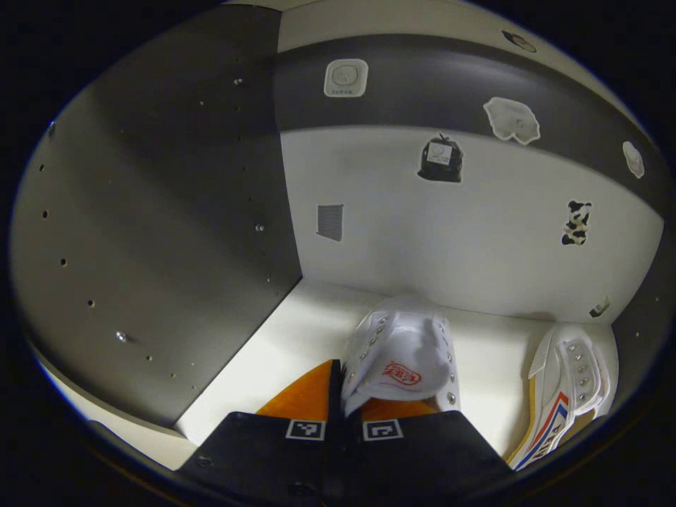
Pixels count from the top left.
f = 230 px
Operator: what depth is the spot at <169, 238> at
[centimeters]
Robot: 11.5cm, roughly.
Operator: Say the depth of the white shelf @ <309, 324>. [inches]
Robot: Somewhere near 9.4in.
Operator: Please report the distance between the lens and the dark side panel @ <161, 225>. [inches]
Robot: About 4.2in.
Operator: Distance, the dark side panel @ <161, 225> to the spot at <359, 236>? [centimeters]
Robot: 17.3cm
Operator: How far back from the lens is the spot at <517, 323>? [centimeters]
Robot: 20.3cm.
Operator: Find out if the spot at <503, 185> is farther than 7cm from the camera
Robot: yes
